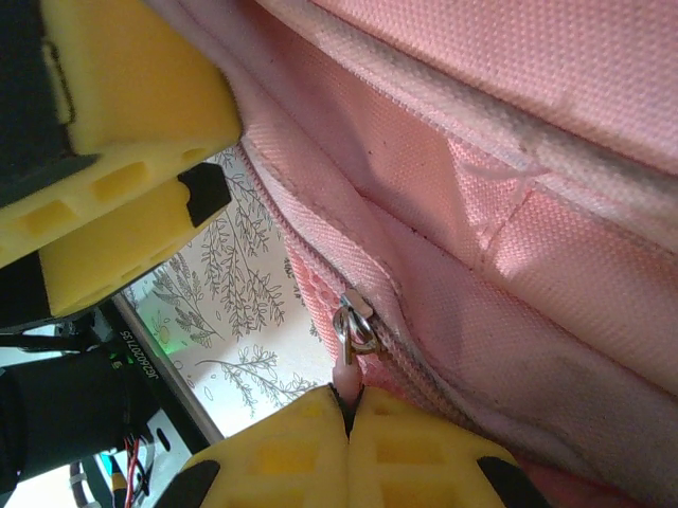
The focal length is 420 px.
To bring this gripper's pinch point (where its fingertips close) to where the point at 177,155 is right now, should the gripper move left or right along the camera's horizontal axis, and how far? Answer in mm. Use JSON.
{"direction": "left", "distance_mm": 29}

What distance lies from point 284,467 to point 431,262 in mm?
46

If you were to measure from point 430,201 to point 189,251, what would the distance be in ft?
0.61

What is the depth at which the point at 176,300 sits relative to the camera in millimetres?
243

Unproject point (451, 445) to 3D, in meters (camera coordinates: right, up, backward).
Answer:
(0.018, -0.031, -0.066)

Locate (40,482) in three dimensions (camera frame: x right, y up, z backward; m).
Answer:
(-0.257, -0.195, -0.349)

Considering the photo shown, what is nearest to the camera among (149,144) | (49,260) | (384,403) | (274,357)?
(149,144)

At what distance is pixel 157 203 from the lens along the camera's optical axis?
0.418 ft

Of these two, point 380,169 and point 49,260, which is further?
point 49,260

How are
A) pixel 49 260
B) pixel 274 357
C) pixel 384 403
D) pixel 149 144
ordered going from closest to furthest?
pixel 149 144 < pixel 384 403 < pixel 49 260 < pixel 274 357

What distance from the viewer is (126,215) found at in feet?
0.41

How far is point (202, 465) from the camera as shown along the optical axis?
61 millimetres

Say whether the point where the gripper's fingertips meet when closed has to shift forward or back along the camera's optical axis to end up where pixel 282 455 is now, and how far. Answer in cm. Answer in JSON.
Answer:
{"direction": "back", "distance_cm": 2.3}

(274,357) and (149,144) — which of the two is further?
(274,357)

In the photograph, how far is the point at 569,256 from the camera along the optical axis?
6.5 cm

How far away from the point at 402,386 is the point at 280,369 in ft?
0.40

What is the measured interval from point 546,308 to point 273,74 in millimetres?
72

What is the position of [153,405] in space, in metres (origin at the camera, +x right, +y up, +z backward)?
(-0.114, -0.092, -0.247)

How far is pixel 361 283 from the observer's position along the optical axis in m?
0.08

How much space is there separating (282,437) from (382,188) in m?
0.05

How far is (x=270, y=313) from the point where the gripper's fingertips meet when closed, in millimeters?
110

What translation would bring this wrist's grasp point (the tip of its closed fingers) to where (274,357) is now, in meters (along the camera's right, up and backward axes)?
(-0.033, -0.013, -0.102)

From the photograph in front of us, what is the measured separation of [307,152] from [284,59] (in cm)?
2.3

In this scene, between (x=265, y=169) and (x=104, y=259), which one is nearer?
(x=265, y=169)

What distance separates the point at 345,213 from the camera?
81 millimetres

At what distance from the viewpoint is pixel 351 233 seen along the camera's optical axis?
0.08 meters

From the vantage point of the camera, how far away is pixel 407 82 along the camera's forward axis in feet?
0.22
